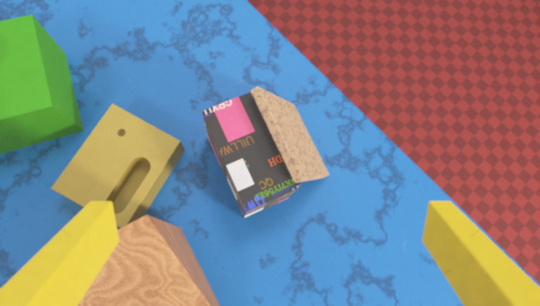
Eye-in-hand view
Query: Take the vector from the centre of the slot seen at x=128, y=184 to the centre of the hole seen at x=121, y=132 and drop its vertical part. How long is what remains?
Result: Approximately 3.7cm.
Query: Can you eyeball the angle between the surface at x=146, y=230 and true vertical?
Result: Approximately 41 deg.
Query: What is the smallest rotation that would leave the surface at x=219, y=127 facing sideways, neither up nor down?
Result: Approximately 90 deg.
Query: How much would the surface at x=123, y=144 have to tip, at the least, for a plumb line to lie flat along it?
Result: Approximately 90 deg.
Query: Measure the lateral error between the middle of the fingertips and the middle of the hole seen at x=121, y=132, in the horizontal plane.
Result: Approximately 11.4cm.
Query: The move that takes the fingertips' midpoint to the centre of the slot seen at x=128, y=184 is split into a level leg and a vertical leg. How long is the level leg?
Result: Approximately 8.8cm.
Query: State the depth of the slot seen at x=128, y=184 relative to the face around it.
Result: Approximately 1.5cm.
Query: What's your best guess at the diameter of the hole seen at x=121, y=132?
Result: Approximately 0.6cm.
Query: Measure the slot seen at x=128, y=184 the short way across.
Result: Approximately 1.4cm.
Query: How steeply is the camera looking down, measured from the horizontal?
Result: Approximately 75 deg.
